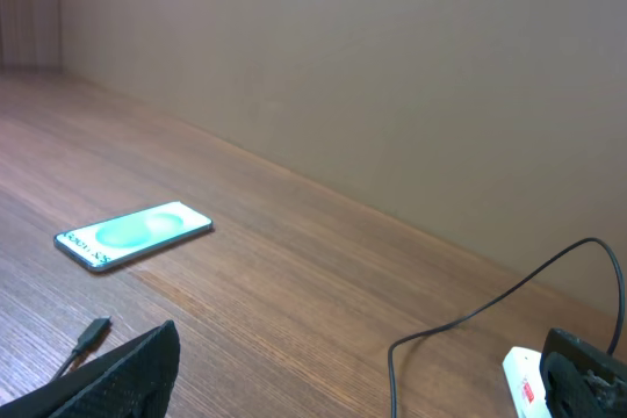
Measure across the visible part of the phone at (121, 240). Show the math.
True span ≈ 14.5 cm
Endpoints: (68, 255), (206, 217)
Span in the image = √((206 − 68)² + (255 − 217)²) = 143 px
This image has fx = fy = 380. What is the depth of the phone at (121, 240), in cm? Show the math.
Distance = focal length × true span ÷ span in the image = 380 × 14.5 ÷ 143 = 38.5 cm
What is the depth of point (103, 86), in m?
0.837
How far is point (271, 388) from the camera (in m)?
0.292
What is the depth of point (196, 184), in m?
0.554
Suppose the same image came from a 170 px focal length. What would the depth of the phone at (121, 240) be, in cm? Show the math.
Distance = focal length × true span ÷ span in the image = 170 × 14.5 ÷ 143 = 17.2 cm
